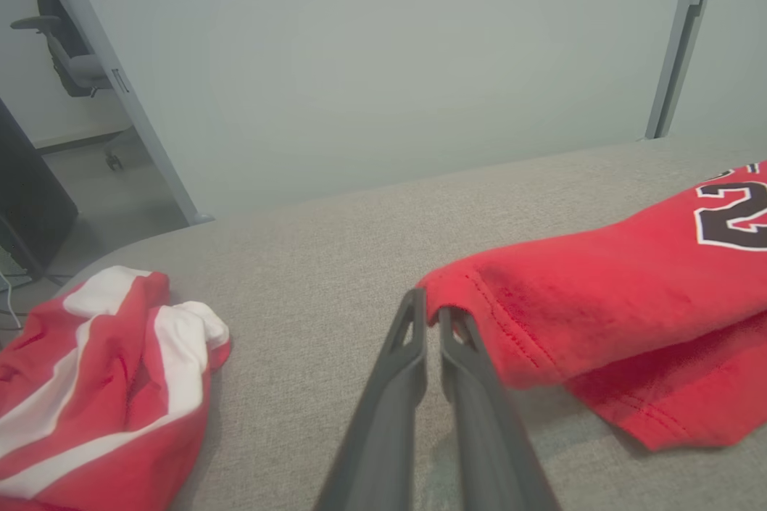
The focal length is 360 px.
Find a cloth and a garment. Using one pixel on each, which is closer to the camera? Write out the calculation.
Cloth: at (91, 392), depth ~ 17.0 cm
Garment: at (681, 310), depth ~ 13.8 cm
Compare the depths: 13.8 < 17.0
Answer: garment
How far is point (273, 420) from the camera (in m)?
0.186
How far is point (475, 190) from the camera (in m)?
0.374
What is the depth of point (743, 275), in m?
0.162
